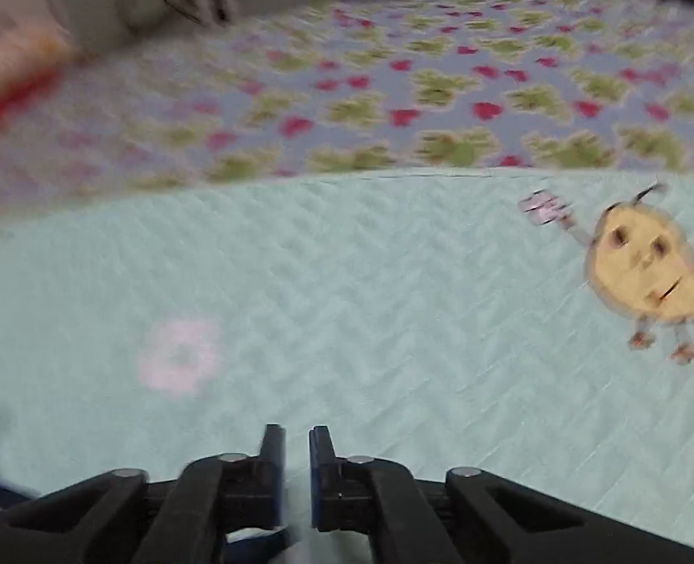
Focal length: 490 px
**camera to the surface at column 595, row 295 distance pls
(in inches) Digits only.**
8.9

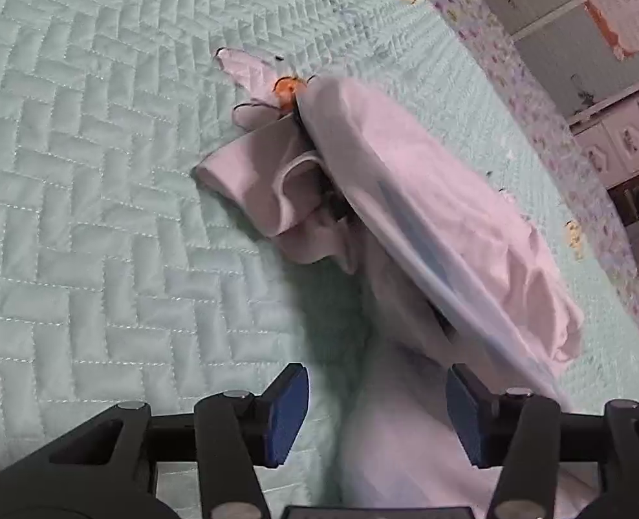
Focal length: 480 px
**camera to the surface at column 260, row 349 distance pls
(in inches) Digits only.**
9.4

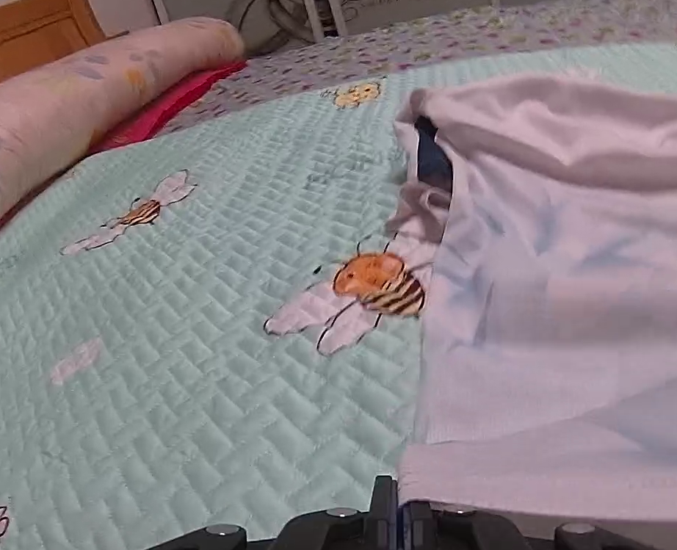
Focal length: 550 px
**camera to the surface at column 6, row 344 distance pls
(in inches) Digits only.**
17.9

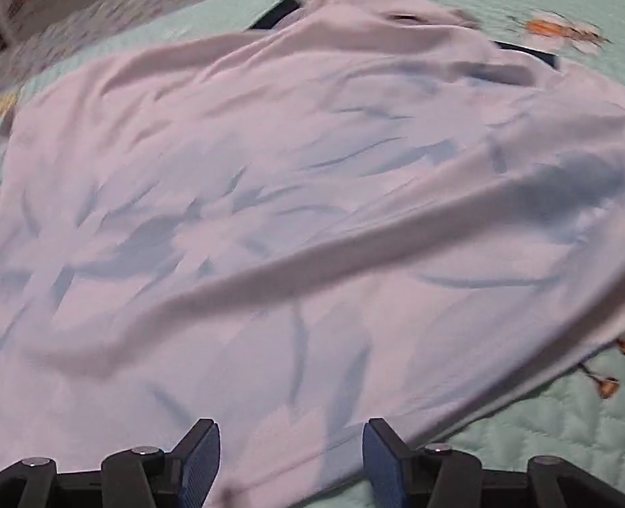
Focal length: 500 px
**camera to the surface at column 195, row 333 distance pls
(in inches) Digits only.**
9.2

